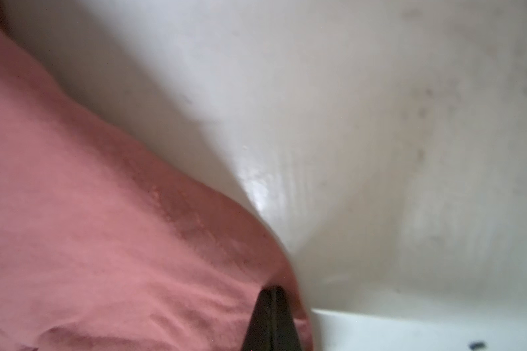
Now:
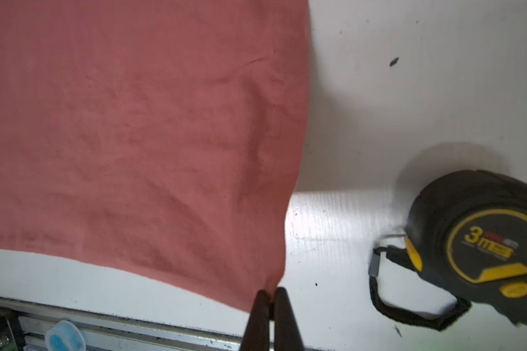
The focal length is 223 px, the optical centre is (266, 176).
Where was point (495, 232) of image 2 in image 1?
out of view
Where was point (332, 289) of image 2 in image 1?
out of view
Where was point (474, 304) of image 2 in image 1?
out of view
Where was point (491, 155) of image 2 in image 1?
out of view
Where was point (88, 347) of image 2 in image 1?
out of view
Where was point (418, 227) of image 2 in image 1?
out of view
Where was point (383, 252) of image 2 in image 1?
out of view
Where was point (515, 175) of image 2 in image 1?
out of view
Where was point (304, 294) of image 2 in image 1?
out of view
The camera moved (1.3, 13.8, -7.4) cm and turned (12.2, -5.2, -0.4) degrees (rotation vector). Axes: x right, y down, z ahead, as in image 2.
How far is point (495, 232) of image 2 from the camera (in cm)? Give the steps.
Match in image 1: out of view, so can't triangulate
Depth ≈ 10.9 cm
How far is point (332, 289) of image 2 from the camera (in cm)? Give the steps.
Match in image 1: out of view, so can't triangulate
Depth ≈ 17.3 cm
